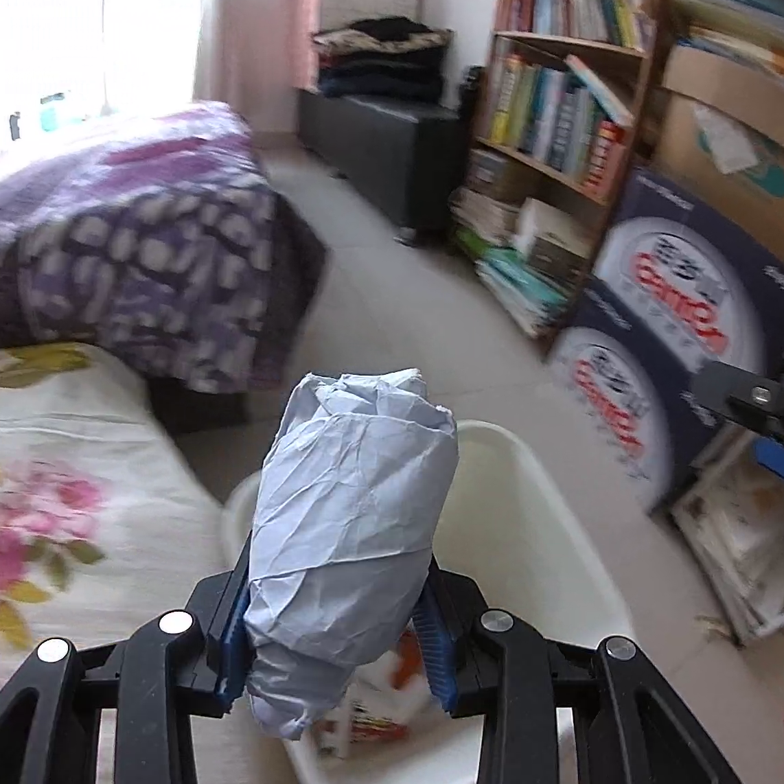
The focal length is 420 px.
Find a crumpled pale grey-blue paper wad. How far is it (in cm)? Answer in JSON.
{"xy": [353, 520], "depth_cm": 8.2}
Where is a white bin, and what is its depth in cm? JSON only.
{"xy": [508, 505], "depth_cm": 31.8}
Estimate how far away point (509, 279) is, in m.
0.793
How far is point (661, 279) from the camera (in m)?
0.477
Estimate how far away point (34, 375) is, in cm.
31.7
